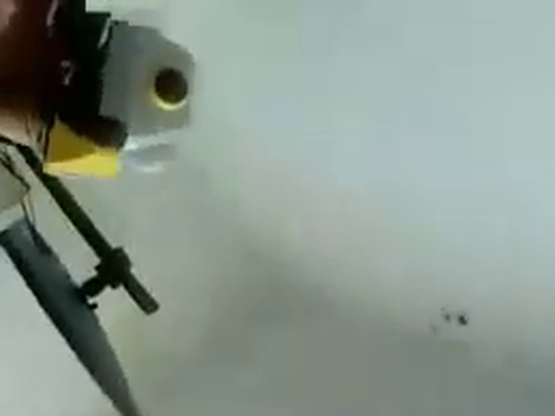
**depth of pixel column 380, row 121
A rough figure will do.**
1.2 m

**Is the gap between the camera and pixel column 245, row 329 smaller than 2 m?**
no

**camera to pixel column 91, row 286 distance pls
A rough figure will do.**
0.8 m

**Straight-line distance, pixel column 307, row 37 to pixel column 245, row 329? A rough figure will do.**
1.9 m

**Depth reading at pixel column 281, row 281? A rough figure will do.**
2.7 m

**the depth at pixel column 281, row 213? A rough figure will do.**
2.1 m

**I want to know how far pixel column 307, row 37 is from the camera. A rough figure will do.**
1.1 m

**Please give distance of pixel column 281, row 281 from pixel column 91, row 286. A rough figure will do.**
2.0 m

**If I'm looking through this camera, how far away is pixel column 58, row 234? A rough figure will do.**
2.2 m

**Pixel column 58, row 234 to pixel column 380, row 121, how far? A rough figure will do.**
1.8 m

